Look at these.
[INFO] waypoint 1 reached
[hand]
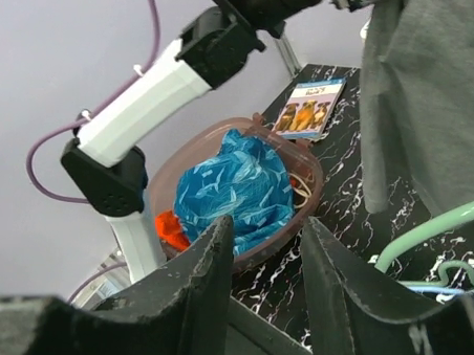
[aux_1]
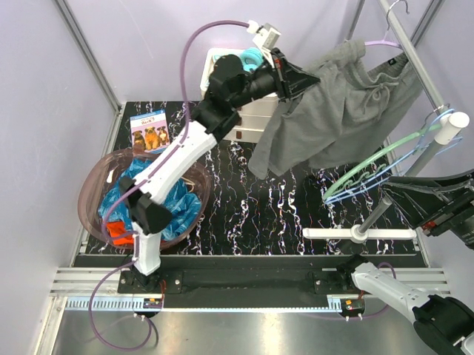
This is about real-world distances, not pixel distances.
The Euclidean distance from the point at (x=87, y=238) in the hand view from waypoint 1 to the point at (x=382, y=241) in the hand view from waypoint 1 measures 68.6cm.
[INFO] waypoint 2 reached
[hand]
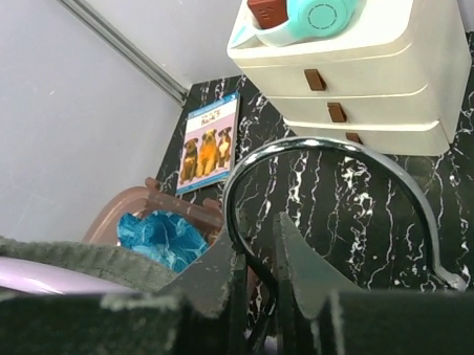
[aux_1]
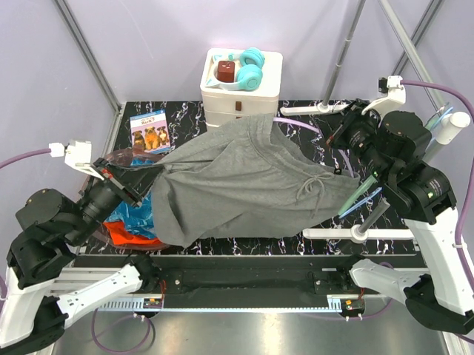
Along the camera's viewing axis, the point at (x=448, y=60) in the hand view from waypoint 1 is 34.0cm out.
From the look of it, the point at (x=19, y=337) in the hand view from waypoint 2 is 3.4cm from the camera.
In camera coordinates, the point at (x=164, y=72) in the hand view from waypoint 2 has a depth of 106.7cm.
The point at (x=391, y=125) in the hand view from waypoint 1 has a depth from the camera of 43.1cm.
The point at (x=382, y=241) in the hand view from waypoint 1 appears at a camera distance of 73.5cm.
